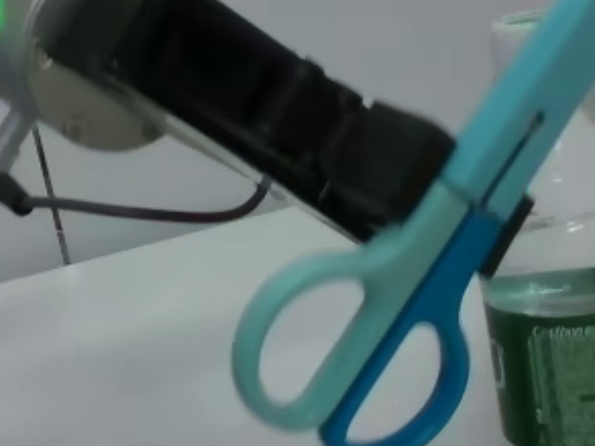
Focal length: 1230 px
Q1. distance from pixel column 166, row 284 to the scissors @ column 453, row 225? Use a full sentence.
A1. distance from pixel column 166, row 284 to the scissors @ column 453, row 225 is roughly 469 millimetres

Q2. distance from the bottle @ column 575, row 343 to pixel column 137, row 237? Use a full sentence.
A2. distance from the bottle @ column 575, row 343 to pixel column 137, row 237 is roughly 501 millimetres

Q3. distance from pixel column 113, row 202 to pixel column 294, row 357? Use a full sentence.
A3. distance from pixel column 113, row 202 to pixel column 294, row 357 is roughly 276 millimetres

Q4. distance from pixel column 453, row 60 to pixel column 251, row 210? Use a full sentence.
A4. distance from pixel column 453, row 60 to pixel column 251, row 210 is roughly 183 millimetres

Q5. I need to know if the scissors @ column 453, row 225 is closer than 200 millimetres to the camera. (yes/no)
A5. No.

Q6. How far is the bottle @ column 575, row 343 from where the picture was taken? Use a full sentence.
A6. From the lens, the bottle @ column 575, row 343 is about 408 millimetres away.

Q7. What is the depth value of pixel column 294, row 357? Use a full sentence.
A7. The distance between the lens and pixel column 294, row 357 is 621 millimetres.

